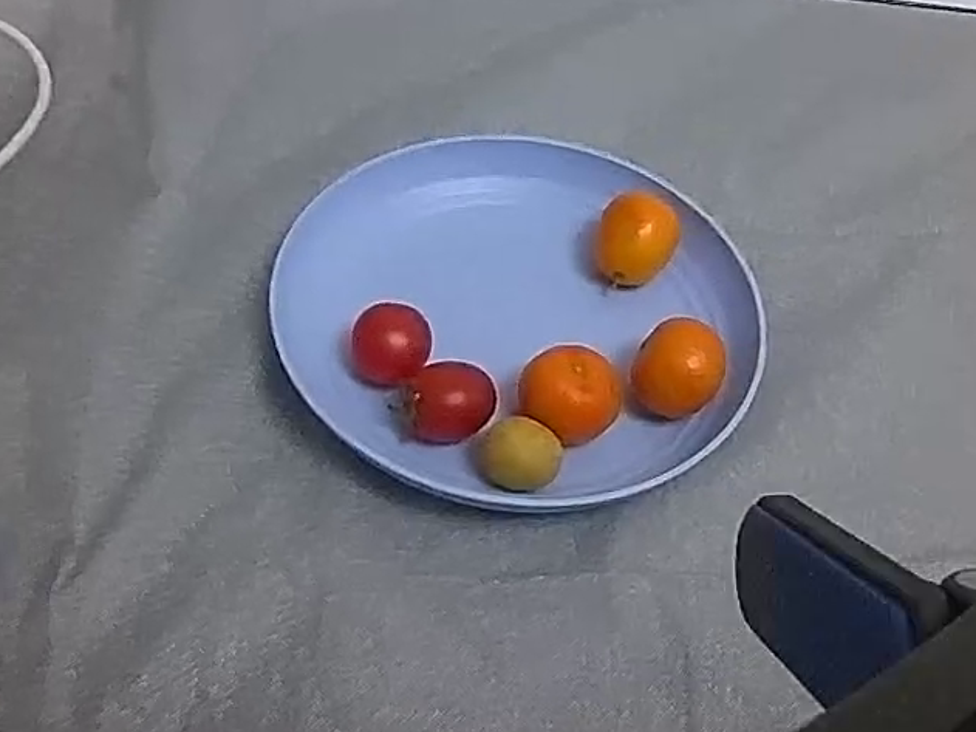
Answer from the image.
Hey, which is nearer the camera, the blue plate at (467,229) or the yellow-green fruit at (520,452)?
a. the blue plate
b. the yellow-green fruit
b. the yellow-green fruit
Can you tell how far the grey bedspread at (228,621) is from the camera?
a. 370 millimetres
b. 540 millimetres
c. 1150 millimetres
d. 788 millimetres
a. 370 millimetres
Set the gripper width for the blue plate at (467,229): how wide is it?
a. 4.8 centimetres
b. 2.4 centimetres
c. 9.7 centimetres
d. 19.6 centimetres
d. 19.6 centimetres
